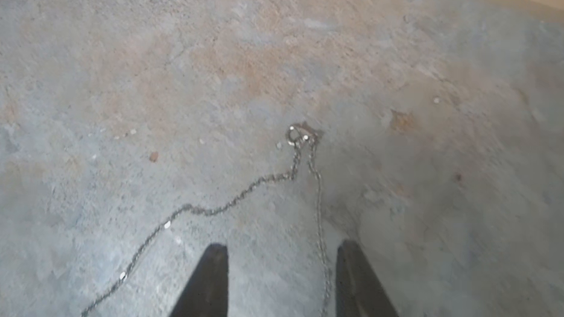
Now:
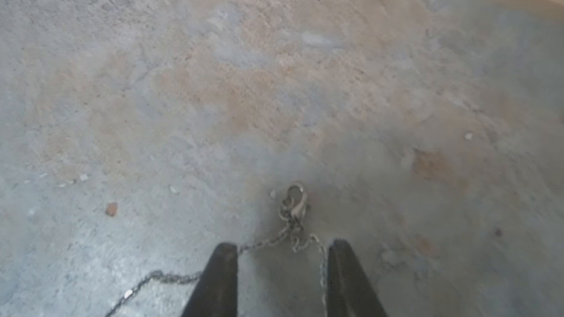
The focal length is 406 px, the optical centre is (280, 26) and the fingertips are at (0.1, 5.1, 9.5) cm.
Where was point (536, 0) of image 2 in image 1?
out of view
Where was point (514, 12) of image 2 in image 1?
[475, 1]
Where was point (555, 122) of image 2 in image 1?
[507, 89]
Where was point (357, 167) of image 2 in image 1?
[346, 124]
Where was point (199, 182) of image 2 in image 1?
[221, 136]
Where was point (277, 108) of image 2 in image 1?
[284, 78]
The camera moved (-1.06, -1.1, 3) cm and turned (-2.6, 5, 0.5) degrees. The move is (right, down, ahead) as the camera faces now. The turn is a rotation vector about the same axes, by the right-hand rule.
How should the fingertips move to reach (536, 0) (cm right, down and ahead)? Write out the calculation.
Match in image 1: out of view, so can't triangulate
Depth by eye: about 10.1 cm
Right of the camera = (x - centre x) * depth / focal length = (536 - 280) * 10.1 / 406 = 6.4 cm
Down from the camera = (y - centre y) * depth / focal length = (0 - 26) * 10.1 / 406 = -0.6 cm
Offset = (right, down, depth) - fingertips = (6.4, -0.6, 10.1) - (0.1, 5.1, 9.5) = (6.3, -5.7, 0.6) cm
Between the fingers? no
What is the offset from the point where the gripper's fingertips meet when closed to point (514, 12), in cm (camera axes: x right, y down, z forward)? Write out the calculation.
Match in image 1: (475, 1)
Lens distortion: small
Without the rotation = (475, 1) rotated by (2.6, -5, -0.5) degrees = (433, -18)
Disparity in x = 433 - 514 = -81 px
Pixels from centre = 433 - 280 = 153 px
Depth = (focal length * move right - pixels from centre * move ahead) / disparity = (406 * (-1.06) - 153 * 3) / (-81) = (-430.36 - 459) / (-81) = -889.36 / (-81) = 11.0 cm
Right of the camera = (x - centre x) * depth / focal length = (514 - 280) * 11.0 / 406 = 6.3 cm
Down from the camera = (y - centre y) * depth / focal length = (12 - 26) * 11.0 / 406 = -0.4 cm
Offset = (right, down, depth) - fingertips = (6.3, -0.4, 11.0) - (0.1, 5.1, 9.5) = (6.2, -5.5, 1.5) cm
Between the fingers? no
